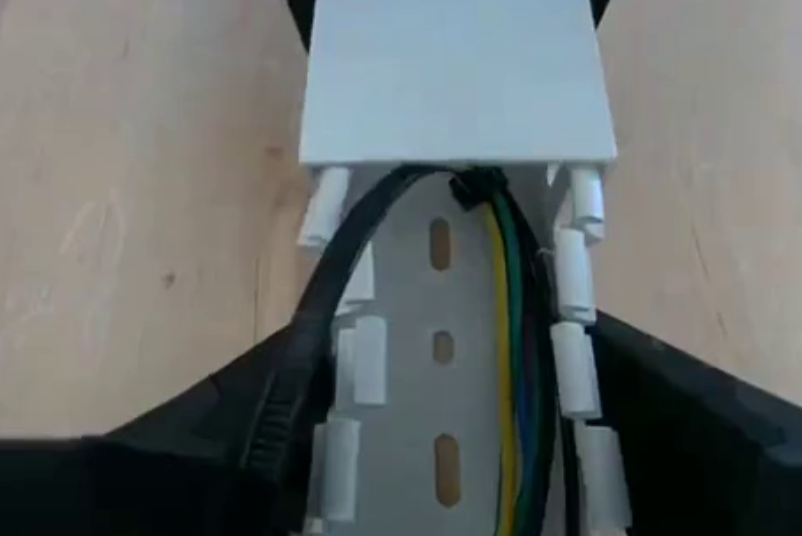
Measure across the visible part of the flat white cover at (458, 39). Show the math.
True size ≈ 5.0 cm
Opposite edges: (312, 41), (596, 38)
Apparent size = √((596 − 312)² + (41 − 38)²) = 284 px
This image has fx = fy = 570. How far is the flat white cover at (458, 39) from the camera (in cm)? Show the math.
Distance = focal length × true size ÷ apparent size = 570 × 5.0 ÷ 284 = 10.0 cm
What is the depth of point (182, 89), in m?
0.162
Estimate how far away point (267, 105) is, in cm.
15.8
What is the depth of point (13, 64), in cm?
16.8
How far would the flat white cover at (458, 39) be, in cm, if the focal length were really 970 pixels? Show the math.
Distance = focal length × true size ÷ apparent size = 970 × 5.0 ÷ 284 = 17.1 cm
